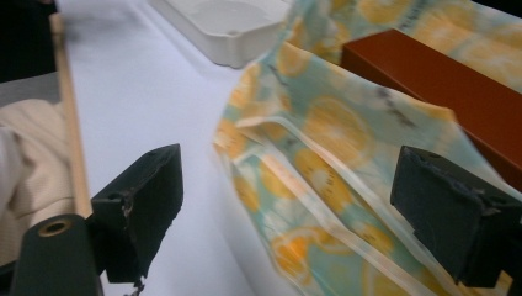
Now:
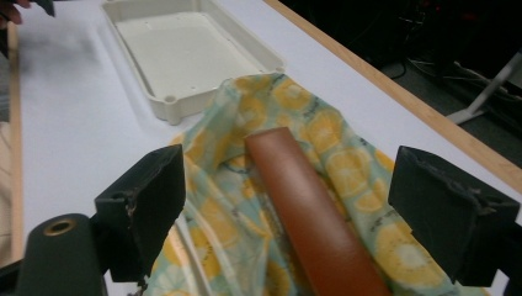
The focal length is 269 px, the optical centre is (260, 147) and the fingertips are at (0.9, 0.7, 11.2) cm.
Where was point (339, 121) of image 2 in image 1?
[466, 9]
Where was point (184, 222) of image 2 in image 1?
[285, 148]
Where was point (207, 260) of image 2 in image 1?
[332, 185]
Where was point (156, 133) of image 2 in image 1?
[220, 77]
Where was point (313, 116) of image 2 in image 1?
[417, 22]
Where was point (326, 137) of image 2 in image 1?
[447, 36]
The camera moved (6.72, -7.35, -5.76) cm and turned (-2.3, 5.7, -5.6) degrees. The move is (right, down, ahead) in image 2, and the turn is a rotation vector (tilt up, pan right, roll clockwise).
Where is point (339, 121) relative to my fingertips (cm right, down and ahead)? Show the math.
In image 1: (466, 9)
Lens distortion: small
Without the rotation = (466, 9) rotated by (2.3, -5.7, 5.6) degrees = (442, 24)
Shift in x = 442 − 339 = 103 px
Pixels from centre = 442 − 260 = 182 px
Depth = (focal length × move right − pixels from centre × move ahead) / shift = (269 × 6.72 − 182 × (-5.76)) / 103 = (1807.68 − (-1048.32)) / 103 = 2856 / 103 = 27.7 cm
Right of the camera = (x − centre x) × depth / focal length = (339 − 260) × 27.7 / 269 = 8.1 cm
Down from the camera = (y − centre y) × depth / focal length = (121 − 147) × 27.7 / 269 = -2.7 cm
From the fingertips = (right, down, depth) − fingertips = (8.1, -2.7, 27.7) − (0.9, 0.7, 11.2) = (7.2, -3.4, 16.5) cm
Would closing now pinch that exact spot? no
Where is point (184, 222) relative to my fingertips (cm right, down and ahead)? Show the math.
In image 1: (285, 148)
Lens distortion: small
Without the rotation = (285, 148) rotated by (2.3, -5.7, 5.6) degrees = (259, 138)
Shift in y = 138 − 222 = -84 px
Pixels from centre = 138 − 147 = -9 px
Depth = (focal length × move down − pixels from centre × move ahead) / shift = (269 × (-7.35) − (-9) × (-5.76)) / (-84) = (-1977.15 − 51.84) / (-84) = -2028.99 / (-84) = 24.2 cm
Right of the camera = (x − centre x) × depth / focal length = (184 − 260) × 24.2 / 269 = -6.8 cm
Down from the camera = (y − centre y) × depth / focal length = (222 − 147) × 24.2 / 269 = 6.7 cm
From the fingertips = (right, down, depth) − fingertips = (-6.8, 6.7, 24.2) − (0.9, 0.7, 11.2) = (-7.7, 6.0, 13.0) cm
Would closing now pinch that exact spot? no
